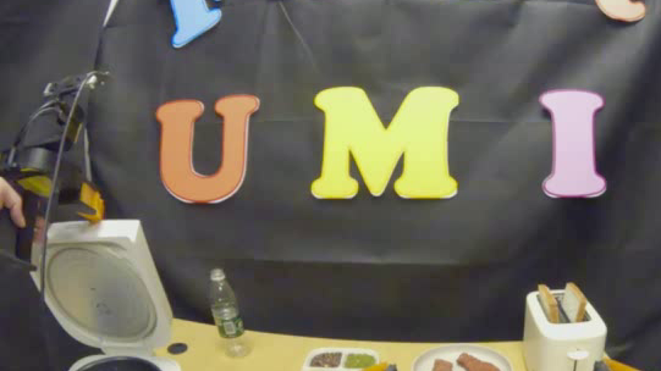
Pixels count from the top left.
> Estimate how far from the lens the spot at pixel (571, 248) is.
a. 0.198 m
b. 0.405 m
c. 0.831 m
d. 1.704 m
c
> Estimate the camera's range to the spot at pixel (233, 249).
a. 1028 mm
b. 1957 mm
a
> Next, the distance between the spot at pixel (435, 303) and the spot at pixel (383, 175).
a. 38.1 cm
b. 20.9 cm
a
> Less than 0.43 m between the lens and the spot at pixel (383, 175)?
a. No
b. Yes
a
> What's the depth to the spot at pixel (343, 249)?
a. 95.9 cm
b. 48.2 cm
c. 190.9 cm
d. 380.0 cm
a
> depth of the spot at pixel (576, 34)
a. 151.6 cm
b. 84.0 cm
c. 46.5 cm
b
